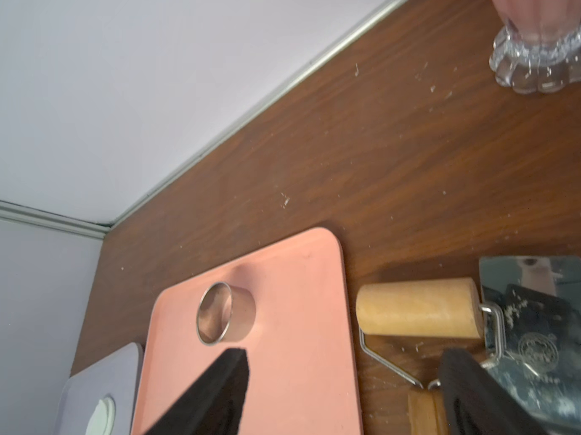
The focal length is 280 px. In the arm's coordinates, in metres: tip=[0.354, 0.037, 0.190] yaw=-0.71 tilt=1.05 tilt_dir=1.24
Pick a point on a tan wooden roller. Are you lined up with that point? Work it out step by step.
Tan wooden roller: pixel (431, 308)
Where the gripper would land if lowered straight down: (453, 364)
Gap right in the image ≈ -0.004 m
Gap up in the image ≈ 0.037 m
Image right, in the arm's axes = (cos(yaw), sin(yaw)) = (cos(-0.71), sin(-0.71)) = (0.758, -0.652)
Image up, in the arm's axes = (-sin(yaw), cos(yaw)) = (0.652, 0.758)
Move = gap right × image right + gap up × image up = -0.004 × (0.758, -0.652) + 0.037 × (0.652, 0.758) = (0.021, 0.031) m
Target = tip + move = (0.354, 0.037) + (0.021, 0.031) = (0.375, 0.068) m
Distance to move = √(0.021² + 0.031²) = 0.037 m
Lined up (within 0.02 m)? 0.037 ≥ 0.02, so no
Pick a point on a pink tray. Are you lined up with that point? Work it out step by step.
Pink tray: pixel (301, 404)
Where the gripper would land if lowered straight down: (453, 364)
Gap right in the image ≈ -0.154 m
Gap up in the image ≈ -0.035 m
Image right, in the arm's axes = (cos(yaw), sin(yaw)) = (cos(-0.71), sin(-0.71)) = (0.758, -0.652)
Image up, in the arm's axes = (-sin(yaw), cos(yaw)) = (0.652, 0.758)
Move = gap right × image right + gap up × image up = -0.154 × (0.758, -0.652) + (-0.035) × (0.652, 0.758) = (-0.140, 0.074) m
Target = tip + move = (0.354, 0.037) + (-0.140, 0.074) = (0.214, 0.111) m
Distance to move = √((-0.140)² + 0.074²) = 0.158 m
Lined up (within 0.02 m)? 0.158 ≥ 0.02, so no
